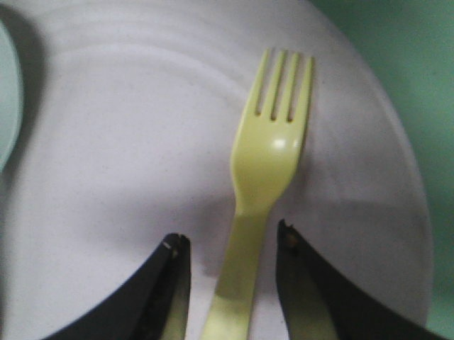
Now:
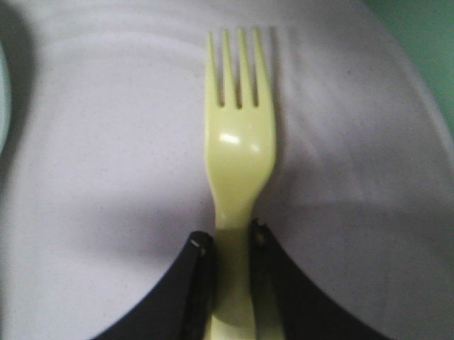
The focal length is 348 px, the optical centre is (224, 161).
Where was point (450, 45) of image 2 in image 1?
[410, 60]
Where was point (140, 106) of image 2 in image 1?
[139, 110]
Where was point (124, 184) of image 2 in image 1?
[123, 181]
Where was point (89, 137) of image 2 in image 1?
[92, 137]
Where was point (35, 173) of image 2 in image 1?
[41, 171]
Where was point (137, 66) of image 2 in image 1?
[138, 74]
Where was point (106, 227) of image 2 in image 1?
[106, 220]
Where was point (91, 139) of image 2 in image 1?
[95, 139]
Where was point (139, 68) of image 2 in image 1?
[139, 76]
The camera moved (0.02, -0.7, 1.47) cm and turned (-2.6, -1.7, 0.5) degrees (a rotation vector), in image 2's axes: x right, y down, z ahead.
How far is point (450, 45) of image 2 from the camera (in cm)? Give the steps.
Same point in image 1: (410, 60)
Lens distortion: small
With the camera's turn undone = (410, 60) rotated by (2.6, 1.7, -0.5) degrees = (425, 39)
Shift in x = 425 - 450 = -25 px
Pixels from centre = 425 - 224 = 201 px
Depth = (focal length * move right - pixels from centre * move ahead) / shift = (348 * 0.02 - 201 * 1.47) / (-25) = (6.96 - 295.47) / (-25) = -288.51 / (-25) = 11.5 cm
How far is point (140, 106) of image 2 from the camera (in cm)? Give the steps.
Same point in image 1: (139, 110)
Lens distortion: small
With the camera's turn undone = (139, 110) rotated by (2.6, 1.7, -0.5) degrees = (149, 95)
Shift in y = 95 - 106 = -11 px
Pixels from centre = 95 - 161 = -66 px
Depth = (focal length * move down - pixels from centre * move ahead) / shift = (348 * (-0.7) - (-66) * 1.47) / (-11) = (-243.6 - (-97.02)) / (-11) = -146.58 / (-11) = 13.3 cm
